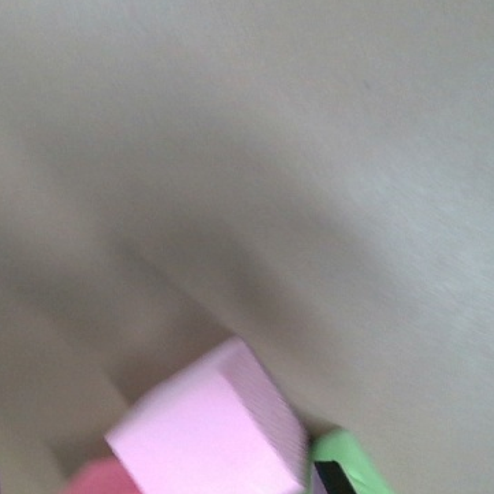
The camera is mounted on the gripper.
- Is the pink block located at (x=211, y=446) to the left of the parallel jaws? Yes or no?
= no
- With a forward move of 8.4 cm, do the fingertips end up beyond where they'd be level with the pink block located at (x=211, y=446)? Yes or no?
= yes
